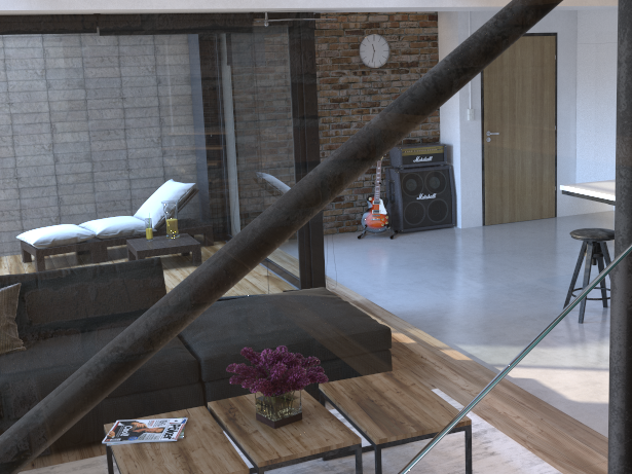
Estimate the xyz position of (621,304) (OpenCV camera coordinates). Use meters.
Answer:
(0.21, 0.05, 0.61)

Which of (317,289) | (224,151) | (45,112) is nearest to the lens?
(45,112)

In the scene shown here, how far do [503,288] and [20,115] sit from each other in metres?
0.28

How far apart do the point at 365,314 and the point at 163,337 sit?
11 centimetres

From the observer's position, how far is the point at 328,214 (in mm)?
479

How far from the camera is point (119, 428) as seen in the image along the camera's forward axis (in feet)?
1.51

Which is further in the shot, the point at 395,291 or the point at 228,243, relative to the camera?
the point at 395,291

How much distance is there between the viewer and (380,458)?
51cm

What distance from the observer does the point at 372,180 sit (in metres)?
0.48

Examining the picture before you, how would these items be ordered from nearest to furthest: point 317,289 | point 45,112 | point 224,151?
point 45,112 < point 224,151 < point 317,289

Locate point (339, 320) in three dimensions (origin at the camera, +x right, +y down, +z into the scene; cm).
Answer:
(1, 4, 49)

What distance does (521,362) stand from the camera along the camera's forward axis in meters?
5.71

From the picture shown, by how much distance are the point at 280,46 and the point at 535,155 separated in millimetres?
165

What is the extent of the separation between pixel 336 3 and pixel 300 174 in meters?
0.09

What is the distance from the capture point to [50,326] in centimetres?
44

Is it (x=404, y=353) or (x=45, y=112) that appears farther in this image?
(x=404, y=353)

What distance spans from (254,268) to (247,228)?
0.02 meters

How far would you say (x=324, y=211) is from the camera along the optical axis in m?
0.48

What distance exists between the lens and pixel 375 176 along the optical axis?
19.1 inches

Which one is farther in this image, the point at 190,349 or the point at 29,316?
the point at 190,349

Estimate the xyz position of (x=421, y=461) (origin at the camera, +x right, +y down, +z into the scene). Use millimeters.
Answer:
(461, 973, 3950)

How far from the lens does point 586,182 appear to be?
1.75 feet

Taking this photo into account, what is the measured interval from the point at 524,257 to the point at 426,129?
10 cm
